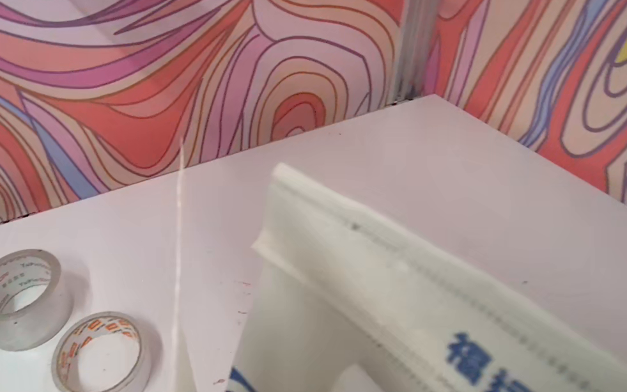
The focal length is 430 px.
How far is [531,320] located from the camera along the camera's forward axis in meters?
0.106

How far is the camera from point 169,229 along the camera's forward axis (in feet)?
1.697

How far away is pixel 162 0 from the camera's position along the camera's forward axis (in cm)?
55.5

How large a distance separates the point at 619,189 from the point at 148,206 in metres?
0.543

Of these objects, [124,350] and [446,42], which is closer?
[124,350]

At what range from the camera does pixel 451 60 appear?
2.484 ft

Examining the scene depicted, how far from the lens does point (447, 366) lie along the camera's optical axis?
0.121 meters

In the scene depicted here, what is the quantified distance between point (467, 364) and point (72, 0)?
0.571 m

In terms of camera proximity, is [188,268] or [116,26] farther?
[116,26]

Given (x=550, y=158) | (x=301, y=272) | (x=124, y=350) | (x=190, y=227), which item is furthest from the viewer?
(x=550, y=158)

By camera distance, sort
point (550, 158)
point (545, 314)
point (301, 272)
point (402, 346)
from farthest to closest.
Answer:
point (550, 158), point (301, 272), point (402, 346), point (545, 314)

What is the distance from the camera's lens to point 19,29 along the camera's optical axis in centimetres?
47.4

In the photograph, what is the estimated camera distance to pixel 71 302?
40.6 cm

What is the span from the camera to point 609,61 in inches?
23.07

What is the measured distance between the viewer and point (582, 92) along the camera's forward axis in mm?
613

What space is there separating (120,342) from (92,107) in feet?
1.112

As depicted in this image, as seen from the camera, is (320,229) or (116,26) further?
(116,26)

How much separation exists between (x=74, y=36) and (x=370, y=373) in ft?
1.811

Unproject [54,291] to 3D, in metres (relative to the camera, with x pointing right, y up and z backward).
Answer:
(-0.256, -0.088, -0.373)

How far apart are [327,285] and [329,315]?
0.010 metres

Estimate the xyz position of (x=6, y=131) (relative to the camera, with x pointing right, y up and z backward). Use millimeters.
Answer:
(-420, 89, -513)

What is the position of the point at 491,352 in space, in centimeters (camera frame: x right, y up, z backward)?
(3.8, -3.4, -11.2)
